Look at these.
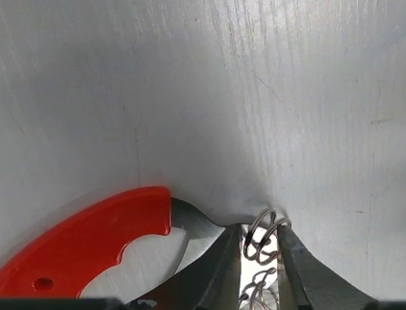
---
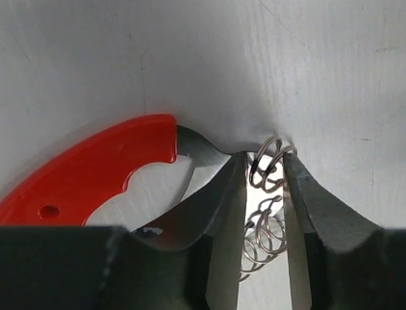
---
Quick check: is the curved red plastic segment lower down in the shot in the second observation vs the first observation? no
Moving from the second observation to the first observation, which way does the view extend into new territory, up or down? up
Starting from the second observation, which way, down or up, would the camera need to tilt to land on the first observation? up
